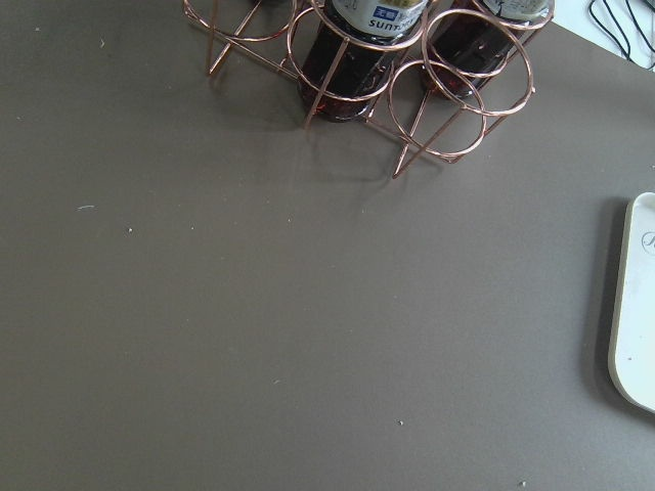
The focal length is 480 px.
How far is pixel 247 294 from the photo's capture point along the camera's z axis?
352 mm

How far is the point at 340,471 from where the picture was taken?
336 millimetres

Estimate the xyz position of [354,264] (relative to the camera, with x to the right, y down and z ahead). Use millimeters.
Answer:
(21, 13, 383)

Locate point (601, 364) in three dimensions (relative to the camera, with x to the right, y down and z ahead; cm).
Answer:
(24.5, 10.4, 42.6)

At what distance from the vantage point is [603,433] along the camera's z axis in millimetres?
407

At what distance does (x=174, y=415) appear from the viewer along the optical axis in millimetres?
315

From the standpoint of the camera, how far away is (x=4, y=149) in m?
0.330

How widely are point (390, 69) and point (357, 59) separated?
40 millimetres

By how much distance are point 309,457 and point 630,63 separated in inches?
22.29

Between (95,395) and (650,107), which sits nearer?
(95,395)

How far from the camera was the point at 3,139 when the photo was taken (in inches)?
13.07

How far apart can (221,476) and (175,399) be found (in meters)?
0.059

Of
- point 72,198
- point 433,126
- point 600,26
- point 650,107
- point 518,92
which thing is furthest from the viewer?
point 600,26

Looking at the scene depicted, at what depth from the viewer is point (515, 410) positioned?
38.8 cm

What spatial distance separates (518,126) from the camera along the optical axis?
0.478 meters

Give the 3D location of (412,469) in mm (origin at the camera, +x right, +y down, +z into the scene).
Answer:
(63, 163, 351)

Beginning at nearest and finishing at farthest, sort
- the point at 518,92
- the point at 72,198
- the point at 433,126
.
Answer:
1. the point at 72,198
2. the point at 433,126
3. the point at 518,92

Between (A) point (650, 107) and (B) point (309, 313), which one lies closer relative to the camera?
(B) point (309, 313)

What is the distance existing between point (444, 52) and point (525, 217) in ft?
0.551

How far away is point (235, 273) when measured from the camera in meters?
0.353

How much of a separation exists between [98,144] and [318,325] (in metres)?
0.211

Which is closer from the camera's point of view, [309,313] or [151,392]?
[151,392]

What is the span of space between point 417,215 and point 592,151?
8.99 inches
